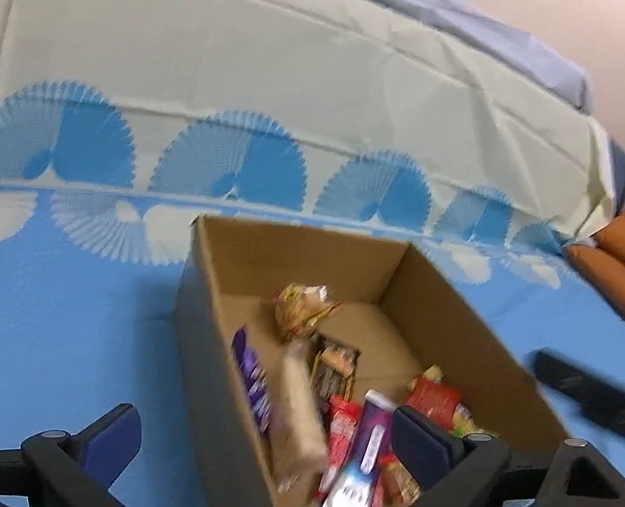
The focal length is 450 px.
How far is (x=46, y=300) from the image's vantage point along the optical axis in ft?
1.438

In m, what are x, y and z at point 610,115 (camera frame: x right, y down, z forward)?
(1.087, -0.531, 1.296)

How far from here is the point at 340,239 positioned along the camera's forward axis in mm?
522

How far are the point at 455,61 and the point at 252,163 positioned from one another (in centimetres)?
48.7

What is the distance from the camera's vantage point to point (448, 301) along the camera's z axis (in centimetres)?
49.7

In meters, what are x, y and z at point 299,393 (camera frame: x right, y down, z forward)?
(-0.010, 0.117, 0.361)

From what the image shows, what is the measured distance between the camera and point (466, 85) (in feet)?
2.850

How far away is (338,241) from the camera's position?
522mm

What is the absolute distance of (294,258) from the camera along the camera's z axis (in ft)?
1.697

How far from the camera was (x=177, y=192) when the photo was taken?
68.6 cm

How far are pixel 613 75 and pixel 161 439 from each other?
67.56 inches

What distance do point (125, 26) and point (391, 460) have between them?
658mm

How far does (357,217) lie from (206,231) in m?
0.455

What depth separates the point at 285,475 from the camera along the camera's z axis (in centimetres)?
31.9

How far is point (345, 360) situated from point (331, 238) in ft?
0.469

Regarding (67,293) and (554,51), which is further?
(554,51)

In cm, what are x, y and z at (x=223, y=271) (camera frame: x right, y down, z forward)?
(-10.1, 2.0, 49.6)

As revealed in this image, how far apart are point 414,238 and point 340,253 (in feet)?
1.353

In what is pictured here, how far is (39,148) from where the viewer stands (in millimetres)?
558

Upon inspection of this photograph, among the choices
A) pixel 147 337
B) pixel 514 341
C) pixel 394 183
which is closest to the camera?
pixel 147 337

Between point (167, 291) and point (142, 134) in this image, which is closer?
point (167, 291)

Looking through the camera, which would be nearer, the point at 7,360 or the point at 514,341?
the point at 7,360

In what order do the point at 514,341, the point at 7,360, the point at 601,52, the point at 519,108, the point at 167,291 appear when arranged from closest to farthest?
the point at 7,360 → the point at 167,291 → the point at 514,341 → the point at 519,108 → the point at 601,52
